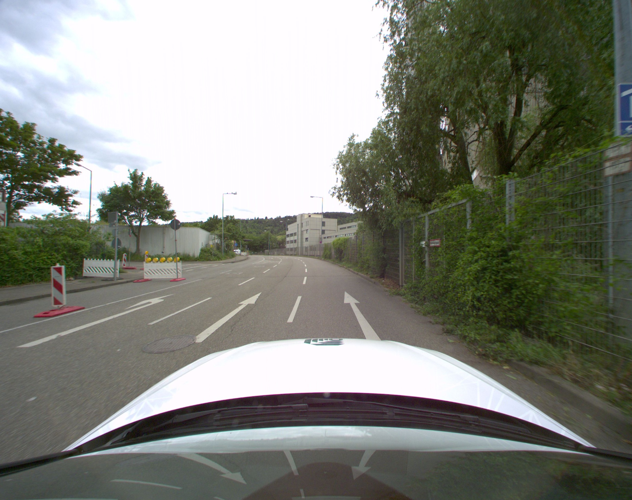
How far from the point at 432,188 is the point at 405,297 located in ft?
15.2

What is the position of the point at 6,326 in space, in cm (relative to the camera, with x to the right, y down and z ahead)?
(-678, 166, 510)

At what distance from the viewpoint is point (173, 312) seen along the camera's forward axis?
6003 millimetres

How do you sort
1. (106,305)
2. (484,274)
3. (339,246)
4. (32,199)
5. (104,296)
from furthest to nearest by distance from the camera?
(339,246) → (32,199) → (104,296) → (106,305) → (484,274)

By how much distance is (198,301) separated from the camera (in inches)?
288

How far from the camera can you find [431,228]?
271 inches

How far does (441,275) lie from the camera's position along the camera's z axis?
19.8ft

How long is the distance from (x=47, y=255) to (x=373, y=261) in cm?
1612

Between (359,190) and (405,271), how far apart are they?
386cm

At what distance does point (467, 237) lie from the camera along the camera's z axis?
4.57m

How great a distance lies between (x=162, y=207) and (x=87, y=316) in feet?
95.0

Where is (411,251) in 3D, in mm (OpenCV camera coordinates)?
(3119, 92, 8095)

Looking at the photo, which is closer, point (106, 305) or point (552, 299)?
point (552, 299)

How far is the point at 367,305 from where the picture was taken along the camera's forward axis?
21.4 feet

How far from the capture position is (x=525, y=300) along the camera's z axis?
3.59 metres

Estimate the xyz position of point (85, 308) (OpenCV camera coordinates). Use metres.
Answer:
(-6.63, 1.67, 6.68)

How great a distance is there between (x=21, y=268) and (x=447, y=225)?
56.5 ft

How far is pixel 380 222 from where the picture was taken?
10784 mm

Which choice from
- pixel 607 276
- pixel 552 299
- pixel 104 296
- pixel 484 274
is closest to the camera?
pixel 607 276

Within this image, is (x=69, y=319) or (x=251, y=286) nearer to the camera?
(x=69, y=319)

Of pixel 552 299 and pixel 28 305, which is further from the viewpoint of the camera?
pixel 28 305

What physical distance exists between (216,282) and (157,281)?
363cm

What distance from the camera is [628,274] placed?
2444 mm
